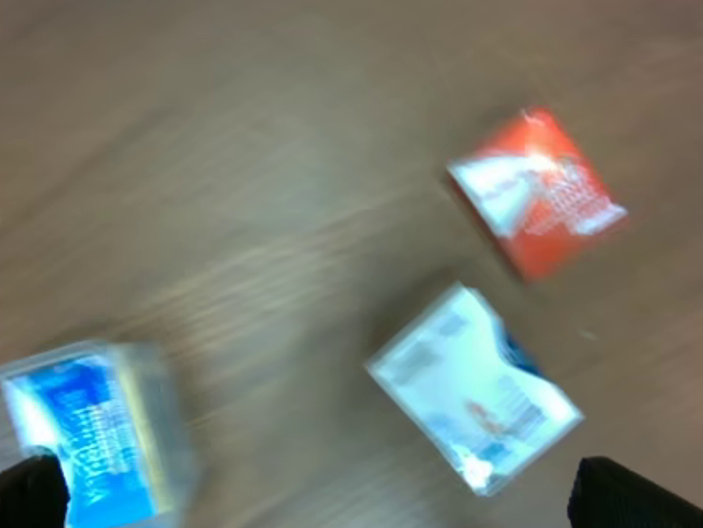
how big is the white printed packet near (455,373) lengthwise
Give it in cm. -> About 11.3cm.
